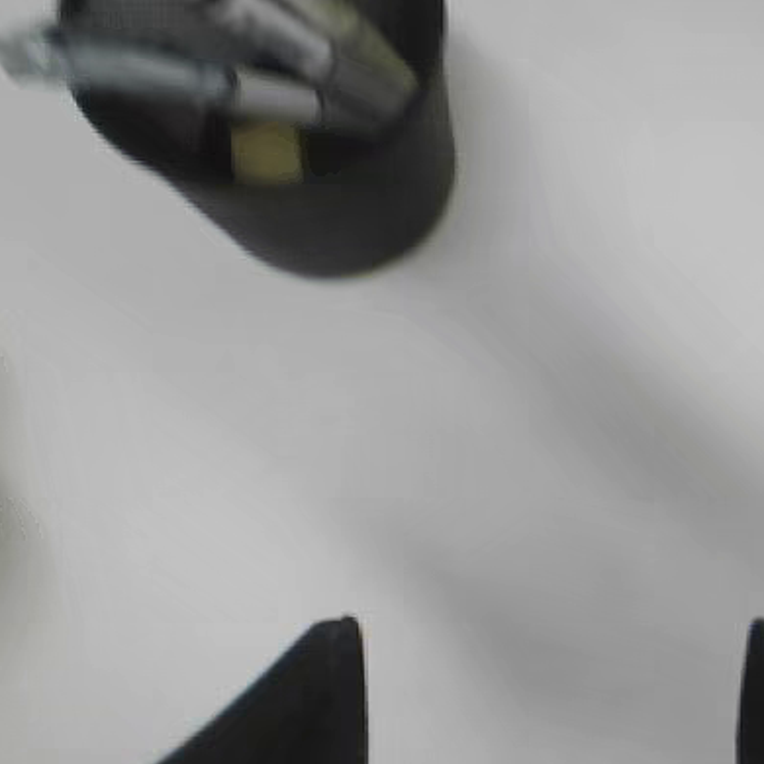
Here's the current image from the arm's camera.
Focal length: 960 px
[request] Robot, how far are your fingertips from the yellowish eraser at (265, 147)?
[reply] approximately 20.4 centimetres
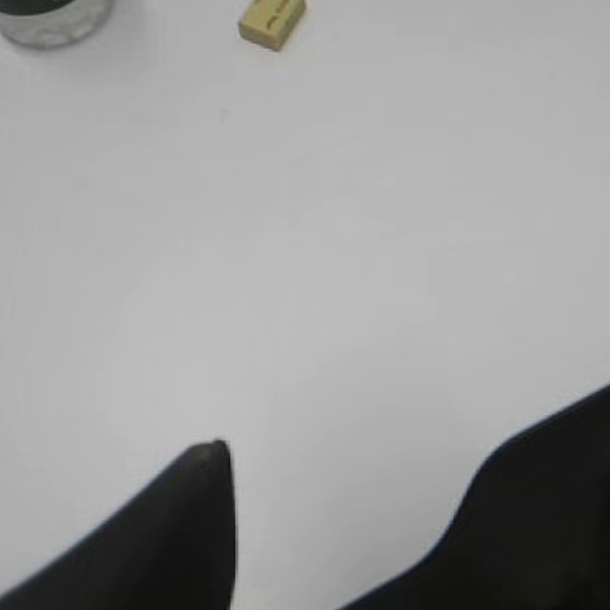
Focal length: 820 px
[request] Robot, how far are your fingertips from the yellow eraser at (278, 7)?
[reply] approximately 33.7 centimetres
